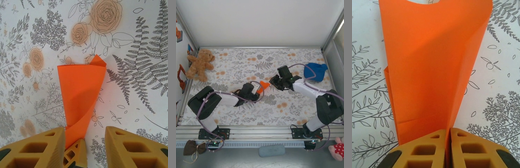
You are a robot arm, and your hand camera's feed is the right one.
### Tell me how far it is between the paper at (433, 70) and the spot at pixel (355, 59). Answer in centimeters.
5.8 centimeters

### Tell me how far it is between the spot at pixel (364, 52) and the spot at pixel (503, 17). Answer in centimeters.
13.9 centimeters

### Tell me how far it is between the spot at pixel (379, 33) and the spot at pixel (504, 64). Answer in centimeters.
11.3 centimeters

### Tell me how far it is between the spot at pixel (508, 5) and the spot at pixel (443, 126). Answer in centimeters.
14.9 centimeters

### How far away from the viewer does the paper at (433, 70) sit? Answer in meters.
0.108 meters

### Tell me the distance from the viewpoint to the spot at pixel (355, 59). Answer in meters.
0.106 meters

